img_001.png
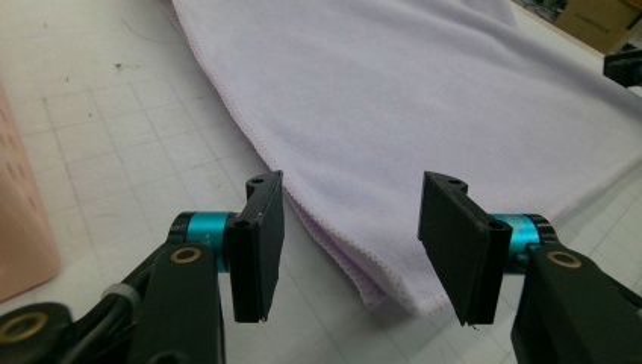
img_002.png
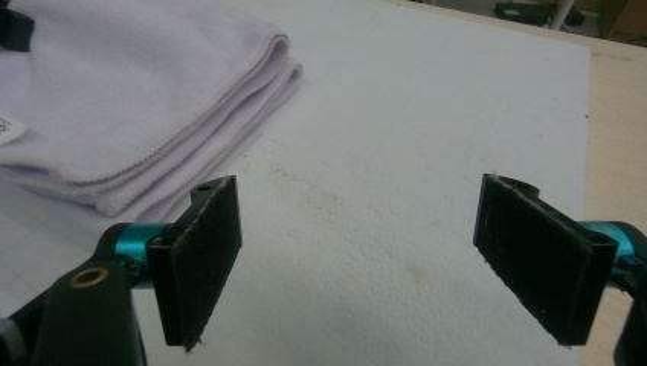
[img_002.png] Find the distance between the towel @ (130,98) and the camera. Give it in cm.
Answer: Roughly 19.8 centimeters.
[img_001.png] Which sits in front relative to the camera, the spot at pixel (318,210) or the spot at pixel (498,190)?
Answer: Pretty sure it's the spot at pixel (318,210).
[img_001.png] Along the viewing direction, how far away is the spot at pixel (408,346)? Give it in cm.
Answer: It's 12.8 centimeters away.
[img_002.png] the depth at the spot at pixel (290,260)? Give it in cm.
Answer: Its depth is about 16.5 centimeters.
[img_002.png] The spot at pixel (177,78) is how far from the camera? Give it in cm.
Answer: Close to 20.5 centimeters.
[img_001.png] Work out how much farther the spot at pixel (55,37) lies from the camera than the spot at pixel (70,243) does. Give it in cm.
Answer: Roughly 7.1 centimeters farther from the camera.
